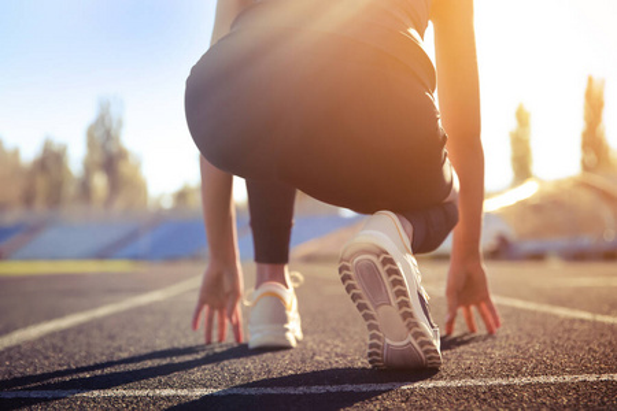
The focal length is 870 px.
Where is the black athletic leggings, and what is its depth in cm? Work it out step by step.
Pixel: (320, 132)
Endpoints: (191, 77), (451, 187)
Apparent size = √((451 − 191)² + (187 − 77)²) = 282 px
Actual size ≈ 40.3 cm
Depth = focal length × actual size / apparent size = 870 × 40.3 / 282 = 124.3 cm
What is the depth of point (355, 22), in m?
1.23
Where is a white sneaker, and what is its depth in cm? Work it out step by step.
Pixel: (390, 295)
Endpoints: (366, 221), (413, 367)
Apparent size = √((413 − 366)² + (367 − 221)²) = 153 px
Actual size ≈ 22.4 cm
Depth = focal length × actual size / apparent size = 870 × 22.4 / 153 = 127.4 cm
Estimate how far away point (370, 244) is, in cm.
124.6
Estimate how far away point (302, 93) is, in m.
1.21
